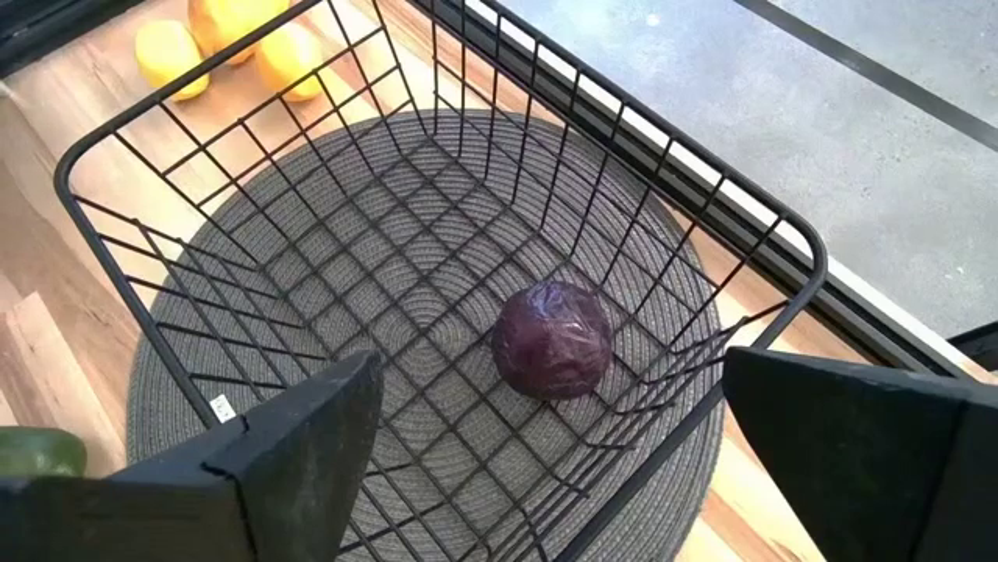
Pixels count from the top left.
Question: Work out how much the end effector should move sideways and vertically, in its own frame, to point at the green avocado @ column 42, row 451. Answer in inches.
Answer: Left: 10.5in / down: 5.0in.

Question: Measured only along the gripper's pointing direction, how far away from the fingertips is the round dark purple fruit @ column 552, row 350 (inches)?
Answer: 5.2in.

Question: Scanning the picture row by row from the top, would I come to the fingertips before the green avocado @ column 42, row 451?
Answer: Yes.

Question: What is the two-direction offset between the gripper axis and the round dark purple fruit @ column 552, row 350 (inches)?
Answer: Right: 0.4in / down: 2.6in.

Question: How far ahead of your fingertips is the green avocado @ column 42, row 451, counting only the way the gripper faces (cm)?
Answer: 12.8cm.

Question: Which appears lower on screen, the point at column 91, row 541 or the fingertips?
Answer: The point at column 91, row 541.

